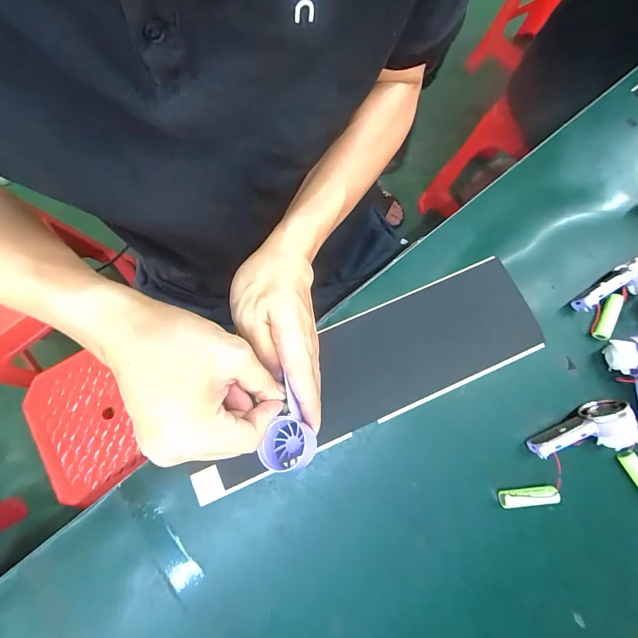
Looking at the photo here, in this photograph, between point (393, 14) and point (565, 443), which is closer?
point (393, 14)

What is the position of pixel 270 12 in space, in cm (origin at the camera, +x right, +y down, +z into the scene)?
(-2.8, -17.9, 19.4)

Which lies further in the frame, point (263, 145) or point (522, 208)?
point (522, 208)

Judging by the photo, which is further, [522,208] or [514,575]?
[522,208]

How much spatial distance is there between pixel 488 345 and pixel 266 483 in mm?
260

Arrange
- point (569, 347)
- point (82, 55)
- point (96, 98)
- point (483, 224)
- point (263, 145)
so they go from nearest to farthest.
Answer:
point (82, 55), point (96, 98), point (263, 145), point (569, 347), point (483, 224)

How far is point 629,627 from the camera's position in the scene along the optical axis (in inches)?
11.56

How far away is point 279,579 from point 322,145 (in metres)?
0.40

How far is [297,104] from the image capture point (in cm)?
25.8

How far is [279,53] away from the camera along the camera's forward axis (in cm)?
21.7

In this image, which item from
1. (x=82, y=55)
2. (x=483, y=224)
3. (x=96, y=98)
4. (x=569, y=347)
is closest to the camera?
(x=82, y=55)

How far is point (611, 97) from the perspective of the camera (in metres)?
0.44

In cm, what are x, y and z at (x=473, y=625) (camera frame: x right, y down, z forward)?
(13.5, 26.7, 29.0)

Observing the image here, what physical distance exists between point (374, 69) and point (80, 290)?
25.7 cm

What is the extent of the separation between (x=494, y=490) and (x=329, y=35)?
0.40 metres

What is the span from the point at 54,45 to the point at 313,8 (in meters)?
0.14

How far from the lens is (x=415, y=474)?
322 millimetres

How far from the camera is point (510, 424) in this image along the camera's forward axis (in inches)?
13.42

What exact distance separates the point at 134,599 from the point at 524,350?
0.43 m

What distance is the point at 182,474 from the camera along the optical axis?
31.1 centimetres

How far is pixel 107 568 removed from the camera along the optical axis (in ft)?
0.98

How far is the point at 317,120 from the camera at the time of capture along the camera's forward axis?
0.28 m

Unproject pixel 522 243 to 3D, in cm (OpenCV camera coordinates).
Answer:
(24.4, -9.1, 39.8)
